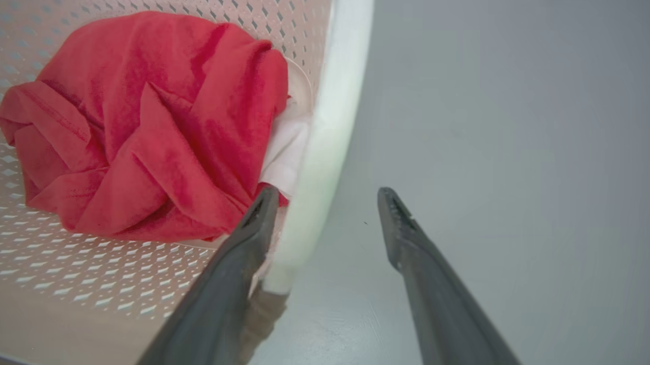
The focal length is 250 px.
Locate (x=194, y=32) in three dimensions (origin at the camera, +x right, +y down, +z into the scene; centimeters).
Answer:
(-10.0, -11.5, 18.9)

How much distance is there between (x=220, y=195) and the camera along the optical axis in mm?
176

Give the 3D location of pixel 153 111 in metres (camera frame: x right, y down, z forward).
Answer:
(-0.119, -0.049, 0.172)

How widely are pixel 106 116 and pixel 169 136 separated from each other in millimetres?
55

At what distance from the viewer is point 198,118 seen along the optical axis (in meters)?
0.183

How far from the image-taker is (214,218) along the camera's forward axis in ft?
0.552

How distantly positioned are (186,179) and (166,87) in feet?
0.274

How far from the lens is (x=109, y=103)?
17.6cm

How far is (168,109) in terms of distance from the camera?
18.6 centimetres

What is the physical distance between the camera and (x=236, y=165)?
192 millimetres

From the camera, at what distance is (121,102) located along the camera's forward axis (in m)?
0.179

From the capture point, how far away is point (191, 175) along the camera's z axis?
169 mm

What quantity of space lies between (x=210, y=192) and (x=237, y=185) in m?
0.022

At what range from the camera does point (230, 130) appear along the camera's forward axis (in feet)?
0.610

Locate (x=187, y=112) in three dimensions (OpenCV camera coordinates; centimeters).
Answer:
(-10.3, -5.2, 18.7)
